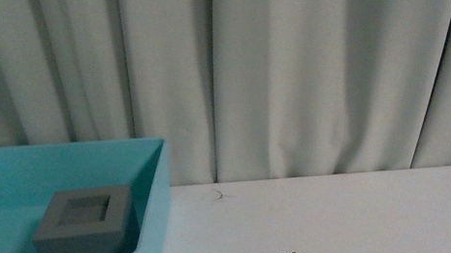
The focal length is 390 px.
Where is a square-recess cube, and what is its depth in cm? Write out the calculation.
Pixel: (90, 222)
Edge pixels: (38, 227), (136, 219)
Size in pixels = √((136 − 38)² + (227 − 219)²) = 98 px
Physical size ≈ 10.5 cm
Distance from the camera = focal length × physical size / size in pixels = 390 × 10.5 / 98 = 41.8 cm
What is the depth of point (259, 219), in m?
0.544
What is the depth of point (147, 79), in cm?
50.9
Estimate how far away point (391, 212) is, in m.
0.548
